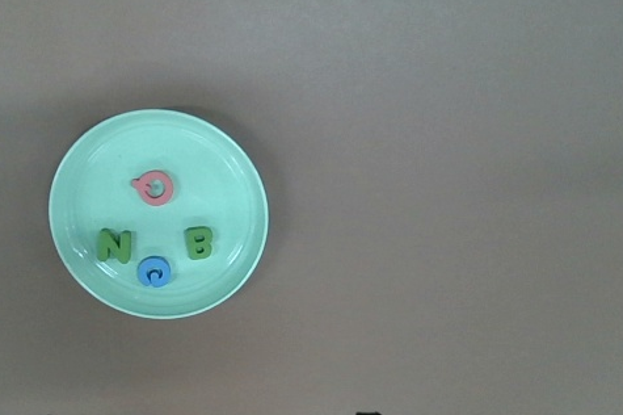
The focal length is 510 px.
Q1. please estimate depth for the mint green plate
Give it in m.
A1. 0.475 meters

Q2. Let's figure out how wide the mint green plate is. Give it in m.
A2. 0.197 meters

